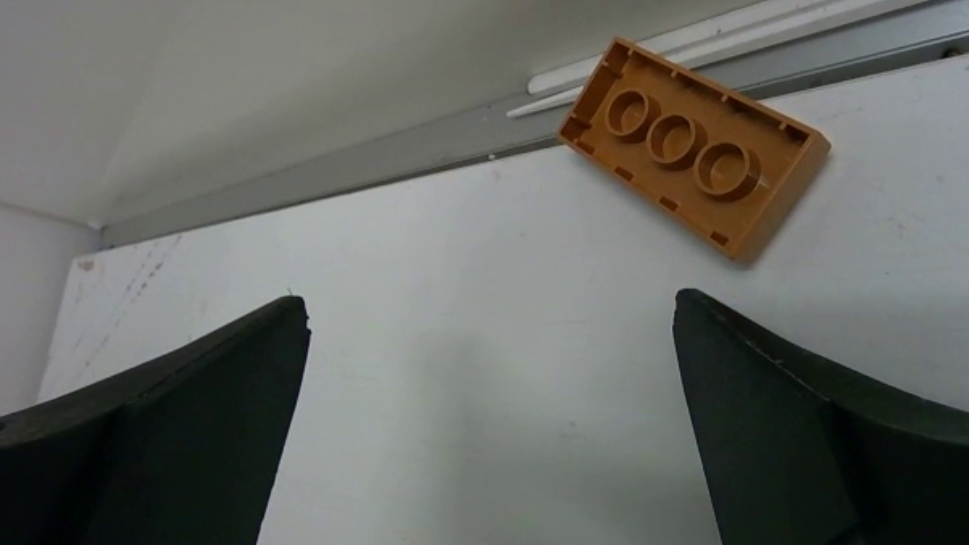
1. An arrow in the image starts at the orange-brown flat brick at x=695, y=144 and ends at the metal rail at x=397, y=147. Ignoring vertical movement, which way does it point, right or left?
left
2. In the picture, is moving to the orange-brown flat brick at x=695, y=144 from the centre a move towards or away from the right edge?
towards
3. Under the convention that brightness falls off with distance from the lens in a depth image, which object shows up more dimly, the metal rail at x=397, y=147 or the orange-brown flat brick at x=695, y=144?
the metal rail
